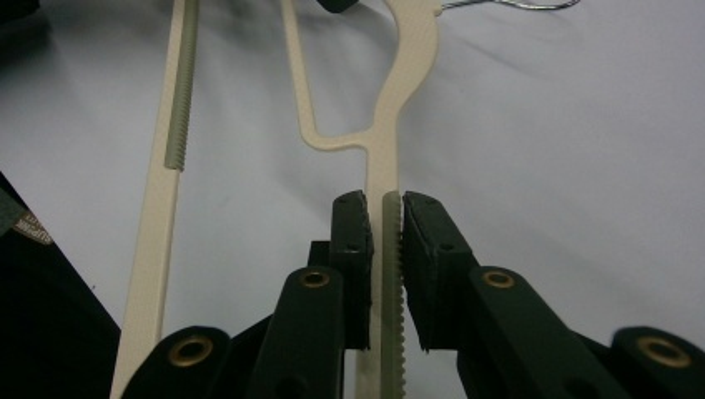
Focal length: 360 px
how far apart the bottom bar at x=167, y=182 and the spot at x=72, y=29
Roughly 20.1 centimeters.

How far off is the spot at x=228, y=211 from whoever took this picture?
Roughly 17.2 centimeters.

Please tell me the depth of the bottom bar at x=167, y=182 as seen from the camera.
Roughly 11.3 centimeters.

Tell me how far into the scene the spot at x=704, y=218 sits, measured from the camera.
Roughly 15.3 centimeters.

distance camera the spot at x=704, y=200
Roughly 15.6 centimeters.

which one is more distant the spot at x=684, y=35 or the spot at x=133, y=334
The spot at x=684, y=35.

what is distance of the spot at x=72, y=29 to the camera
Roughly 23.2 centimeters.

